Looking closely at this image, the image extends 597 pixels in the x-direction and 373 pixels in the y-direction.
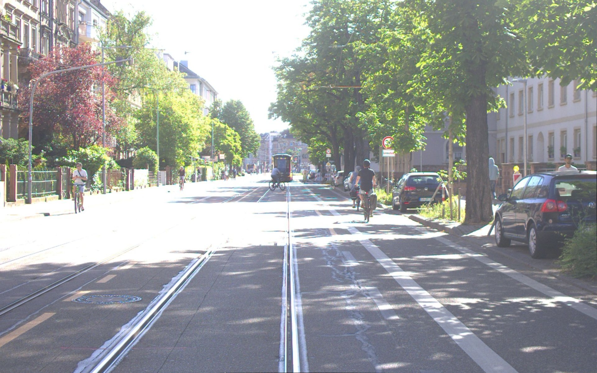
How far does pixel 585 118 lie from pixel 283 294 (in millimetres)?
45829

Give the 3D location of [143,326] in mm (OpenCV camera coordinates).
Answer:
(-1478, 1375, 10278)

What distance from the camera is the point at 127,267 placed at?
15.9 meters

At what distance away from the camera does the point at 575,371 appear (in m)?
8.19

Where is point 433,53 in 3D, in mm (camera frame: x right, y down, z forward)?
(4172, -3897, 32375)

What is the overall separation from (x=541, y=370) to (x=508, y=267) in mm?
8670

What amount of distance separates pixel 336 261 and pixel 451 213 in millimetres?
15171

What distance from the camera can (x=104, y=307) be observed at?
11.3 meters

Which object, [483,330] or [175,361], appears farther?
[483,330]

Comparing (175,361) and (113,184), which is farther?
(113,184)

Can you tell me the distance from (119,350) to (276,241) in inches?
495

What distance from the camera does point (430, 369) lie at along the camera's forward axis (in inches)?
318

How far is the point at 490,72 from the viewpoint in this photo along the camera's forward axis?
26.3 meters

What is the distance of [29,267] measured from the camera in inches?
630

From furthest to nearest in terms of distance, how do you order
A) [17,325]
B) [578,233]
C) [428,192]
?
1. [428,192]
2. [578,233]
3. [17,325]

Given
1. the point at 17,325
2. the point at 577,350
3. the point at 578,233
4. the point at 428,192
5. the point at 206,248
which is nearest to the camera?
the point at 577,350

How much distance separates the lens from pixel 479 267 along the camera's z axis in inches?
660

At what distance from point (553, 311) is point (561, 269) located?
4.83m

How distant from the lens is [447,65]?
26.5 metres

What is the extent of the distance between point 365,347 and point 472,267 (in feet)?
26.5

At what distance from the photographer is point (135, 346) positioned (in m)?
9.26

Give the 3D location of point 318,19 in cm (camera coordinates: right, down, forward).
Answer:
(138, -1010, 6625)

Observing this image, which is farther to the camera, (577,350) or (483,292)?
(483,292)
